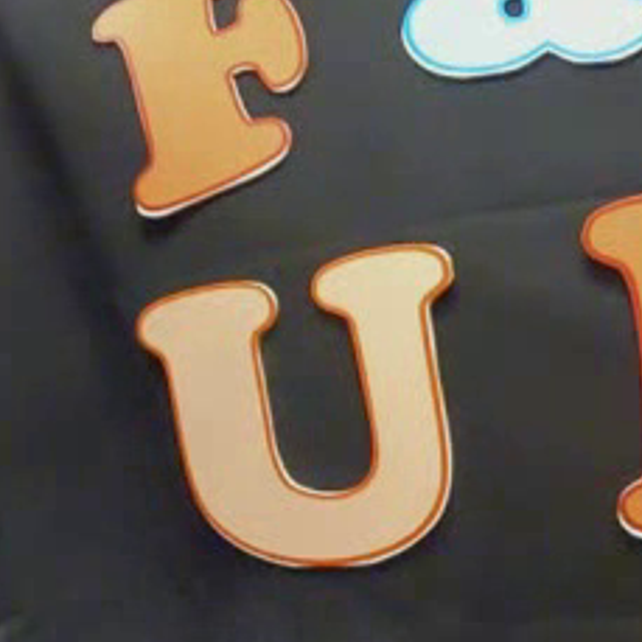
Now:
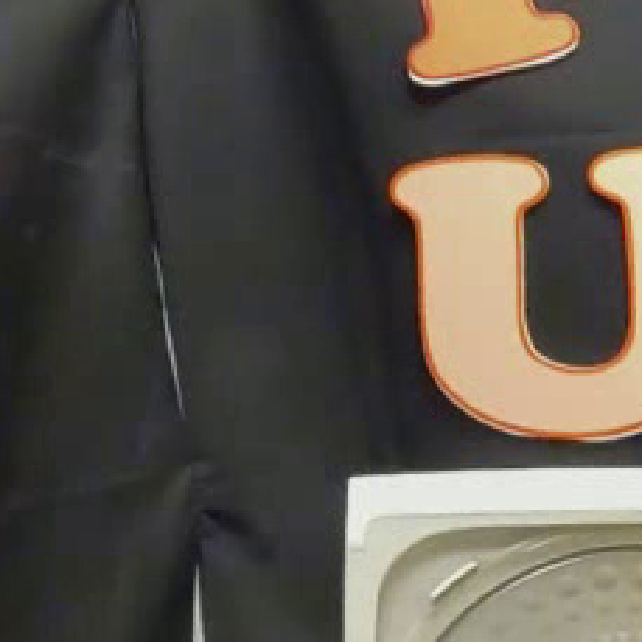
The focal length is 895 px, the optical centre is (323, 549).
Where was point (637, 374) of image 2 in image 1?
[389, 492]
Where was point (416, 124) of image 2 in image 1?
[151, 259]
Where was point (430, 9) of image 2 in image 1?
[149, 134]
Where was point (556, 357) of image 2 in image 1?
[311, 484]
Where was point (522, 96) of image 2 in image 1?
[244, 213]
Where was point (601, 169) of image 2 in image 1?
[322, 282]
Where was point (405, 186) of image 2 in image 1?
[148, 325]
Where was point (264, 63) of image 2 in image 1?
[12, 208]
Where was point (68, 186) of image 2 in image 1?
out of view
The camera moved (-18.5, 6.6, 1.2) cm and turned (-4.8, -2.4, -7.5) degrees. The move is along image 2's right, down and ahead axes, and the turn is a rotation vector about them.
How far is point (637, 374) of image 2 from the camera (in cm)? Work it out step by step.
Match in image 1: (389, 492)
Lens distortion: too large to triangulate
Depth ≈ 76.9 cm
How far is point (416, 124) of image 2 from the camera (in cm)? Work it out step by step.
Match in image 1: (151, 259)
Lens distortion: too large to triangulate
Depth ≈ 81.6 cm
